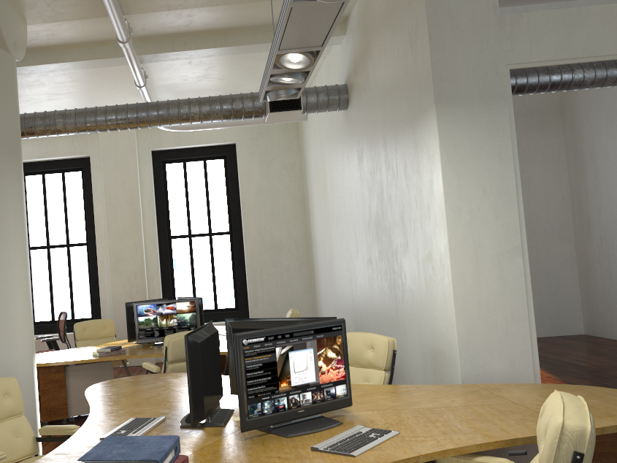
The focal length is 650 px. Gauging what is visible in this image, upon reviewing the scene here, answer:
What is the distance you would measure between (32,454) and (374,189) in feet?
15.0

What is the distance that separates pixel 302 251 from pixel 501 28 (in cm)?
710

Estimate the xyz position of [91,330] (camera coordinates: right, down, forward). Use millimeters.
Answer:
(-3119, 1444, 9008)

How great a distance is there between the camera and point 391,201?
263 inches

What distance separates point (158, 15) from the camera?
6945 mm

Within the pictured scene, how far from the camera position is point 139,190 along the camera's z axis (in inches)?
452

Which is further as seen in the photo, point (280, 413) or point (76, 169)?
point (76, 169)

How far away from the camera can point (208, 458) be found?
9.86 ft

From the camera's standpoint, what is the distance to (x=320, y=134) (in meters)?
10.1

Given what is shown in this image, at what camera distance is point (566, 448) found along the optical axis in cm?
254

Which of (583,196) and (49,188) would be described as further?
(49,188)

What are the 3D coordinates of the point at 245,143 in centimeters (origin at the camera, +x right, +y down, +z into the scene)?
(-116, -163, 1205)

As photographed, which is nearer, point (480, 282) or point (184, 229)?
point (480, 282)

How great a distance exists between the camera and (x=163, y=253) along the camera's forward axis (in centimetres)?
1190

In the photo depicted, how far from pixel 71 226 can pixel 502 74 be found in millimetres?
14878

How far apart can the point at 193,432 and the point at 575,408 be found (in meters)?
1.85

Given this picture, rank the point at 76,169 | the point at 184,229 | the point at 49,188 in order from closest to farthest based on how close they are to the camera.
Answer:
1. the point at 76,169
2. the point at 49,188
3. the point at 184,229

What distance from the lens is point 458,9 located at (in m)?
5.40

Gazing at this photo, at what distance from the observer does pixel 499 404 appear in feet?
13.2

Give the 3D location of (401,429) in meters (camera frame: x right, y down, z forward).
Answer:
(0.46, 1.02, 3.48)

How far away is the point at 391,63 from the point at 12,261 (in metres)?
3.89

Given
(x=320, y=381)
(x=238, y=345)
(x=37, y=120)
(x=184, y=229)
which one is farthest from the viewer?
(x=184, y=229)

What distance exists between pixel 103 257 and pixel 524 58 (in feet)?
27.3
